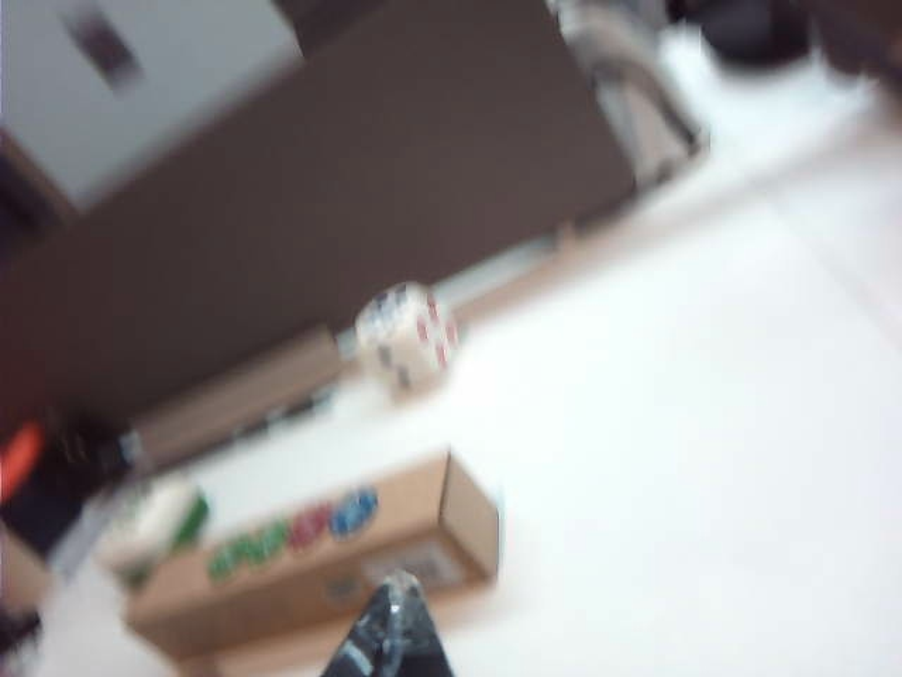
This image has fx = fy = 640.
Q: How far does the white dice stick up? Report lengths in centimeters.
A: It stands 8 cm high.
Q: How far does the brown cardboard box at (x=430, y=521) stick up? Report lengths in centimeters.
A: I'd say 7 cm.
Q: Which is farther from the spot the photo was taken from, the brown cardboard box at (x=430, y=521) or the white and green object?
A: The white and green object, I'd say.
